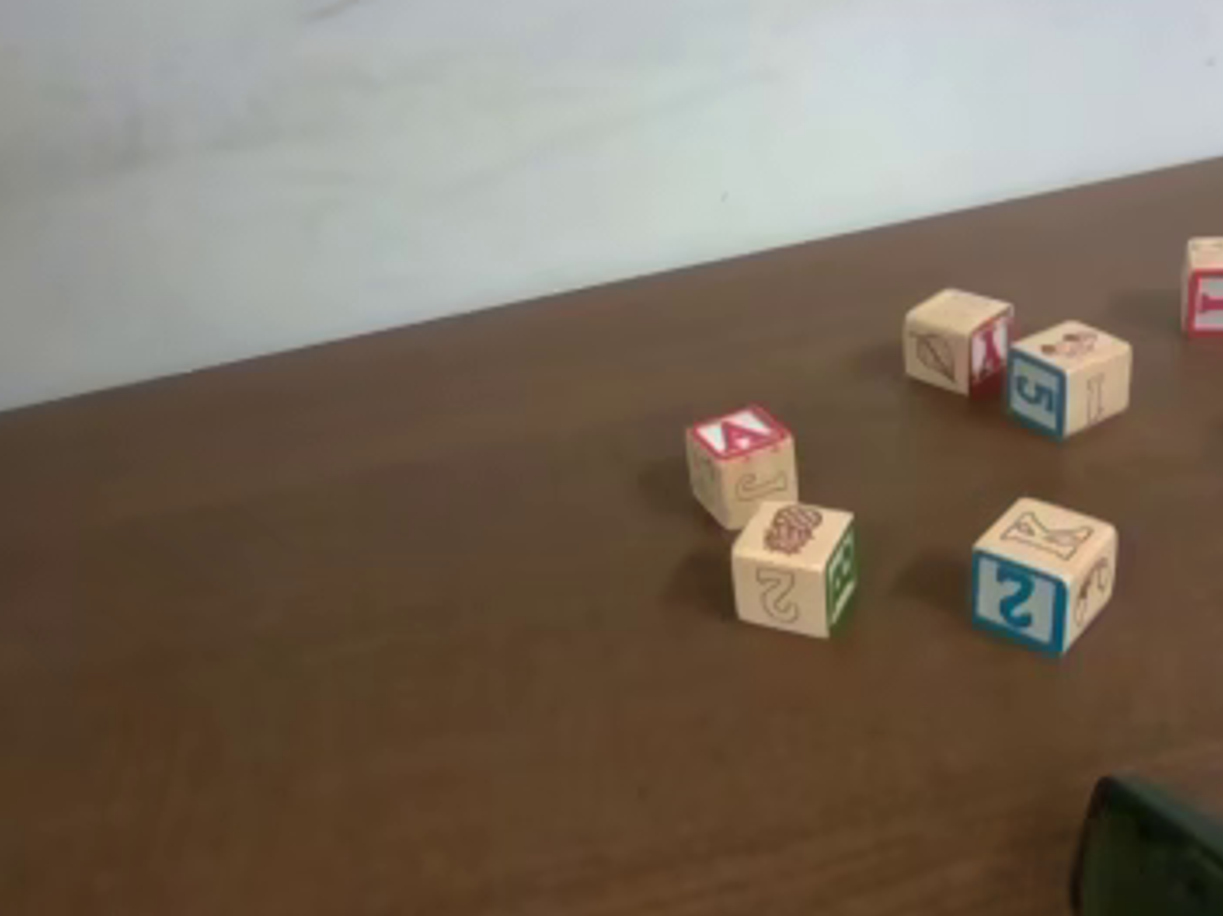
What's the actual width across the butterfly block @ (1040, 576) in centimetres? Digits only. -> 4.2
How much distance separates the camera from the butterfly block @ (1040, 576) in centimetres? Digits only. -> 32.3
